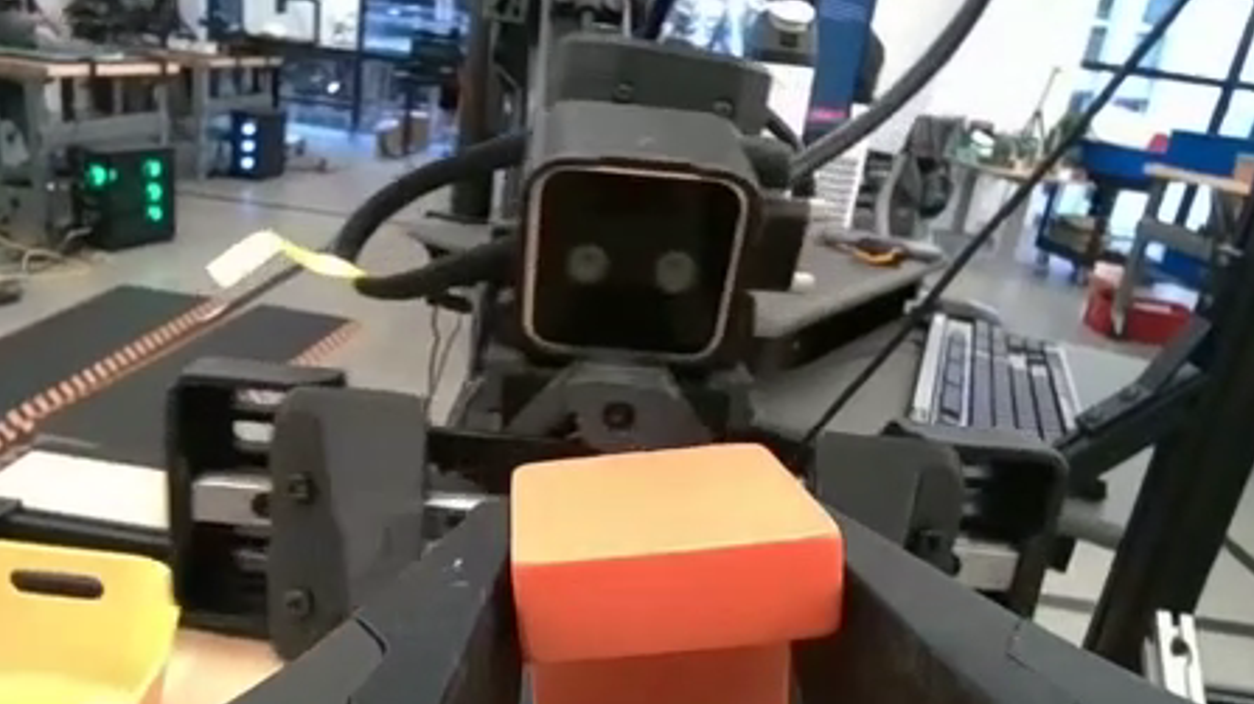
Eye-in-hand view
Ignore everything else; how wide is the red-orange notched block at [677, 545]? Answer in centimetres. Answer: 3.0 centimetres
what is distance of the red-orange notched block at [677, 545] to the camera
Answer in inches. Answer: 3.2 inches
